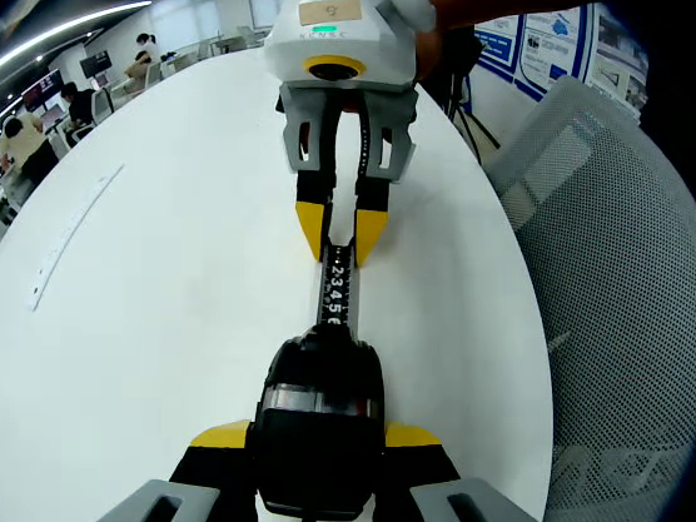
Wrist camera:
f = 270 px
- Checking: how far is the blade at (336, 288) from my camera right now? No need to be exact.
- 19cm
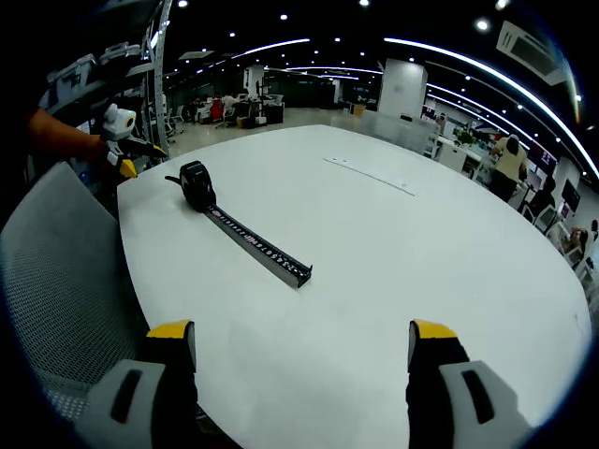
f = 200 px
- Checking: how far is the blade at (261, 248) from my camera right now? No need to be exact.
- 27cm
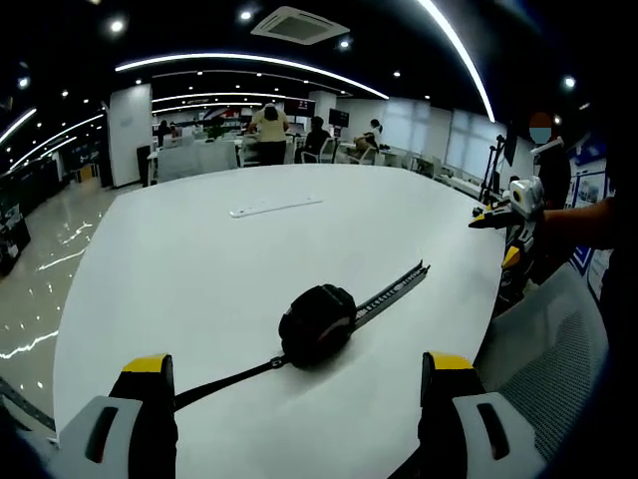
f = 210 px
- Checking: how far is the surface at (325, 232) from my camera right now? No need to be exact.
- 48cm
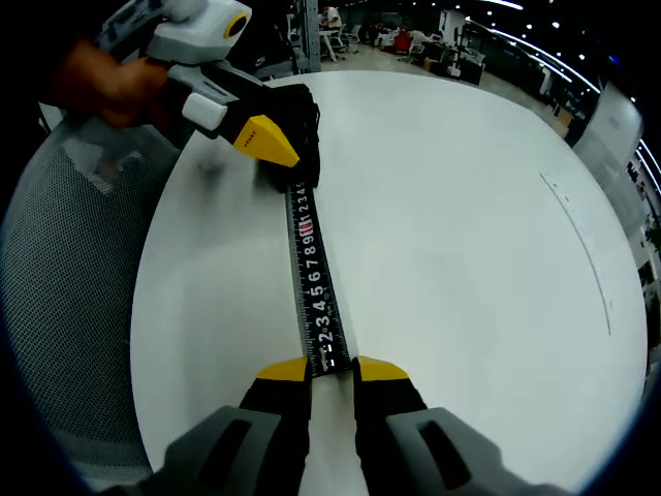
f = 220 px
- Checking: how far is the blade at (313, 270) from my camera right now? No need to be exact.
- 15cm
